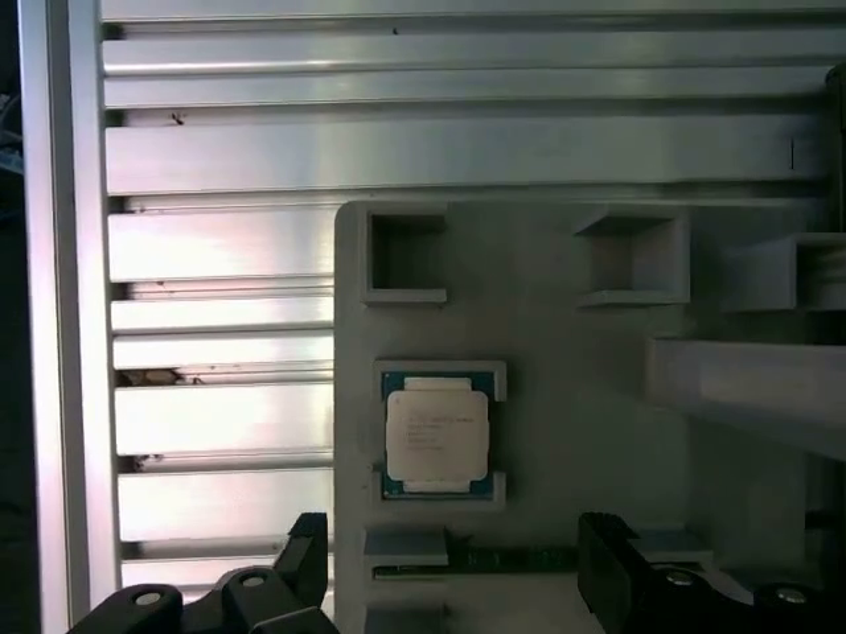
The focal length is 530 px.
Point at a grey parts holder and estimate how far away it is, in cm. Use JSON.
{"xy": [639, 243], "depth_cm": 22.8}
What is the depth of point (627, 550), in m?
0.13
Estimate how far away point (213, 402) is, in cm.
23.9
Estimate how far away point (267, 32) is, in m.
0.24
